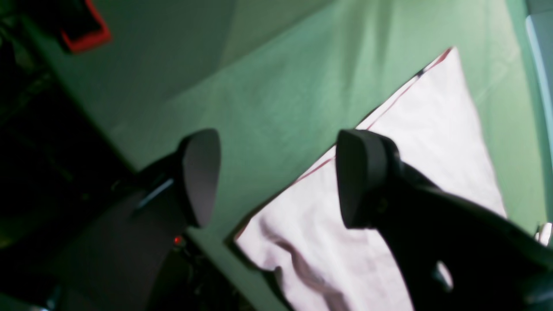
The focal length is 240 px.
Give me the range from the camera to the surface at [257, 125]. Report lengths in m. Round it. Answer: 0.22 metres, roughly.
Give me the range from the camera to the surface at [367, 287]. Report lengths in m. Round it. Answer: 0.28 metres, roughly.
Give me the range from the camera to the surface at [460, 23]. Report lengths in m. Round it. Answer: 0.35 metres, roughly.
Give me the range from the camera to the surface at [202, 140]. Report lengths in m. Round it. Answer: 0.09 metres, roughly.
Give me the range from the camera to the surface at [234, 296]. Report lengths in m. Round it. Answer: 0.22 metres, roughly.
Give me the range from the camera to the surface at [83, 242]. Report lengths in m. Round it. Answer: 0.05 metres, roughly.
